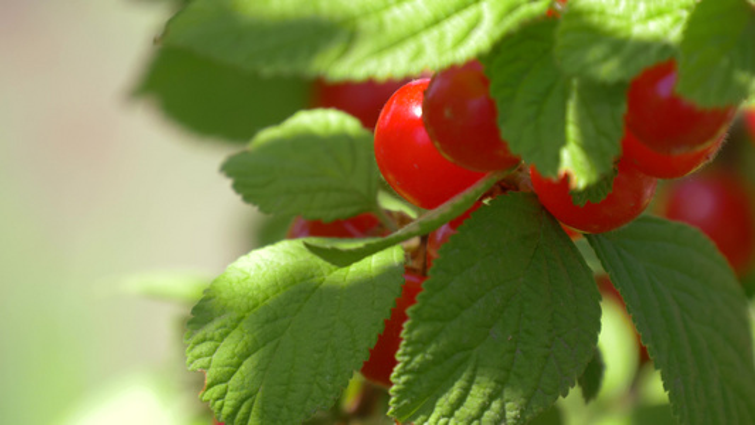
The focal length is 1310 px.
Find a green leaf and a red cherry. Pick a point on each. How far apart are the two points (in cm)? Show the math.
Green leaf: at (410, 230), depth ~ 11.4 cm
Red cherry: at (415, 152), depth ~ 12.6 cm
Gap across the image ~ 0.7 cm
Depth gap = 12.6 - 11.4 = 1.2 cm
Straight-line distance = sqrt(gap across the image**2 + depth gap**2) = sqrt(0.7**2 + 1.2**2) = 1.4 cm
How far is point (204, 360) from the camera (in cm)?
12.2
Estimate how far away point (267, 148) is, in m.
0.149
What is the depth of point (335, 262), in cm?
12.5
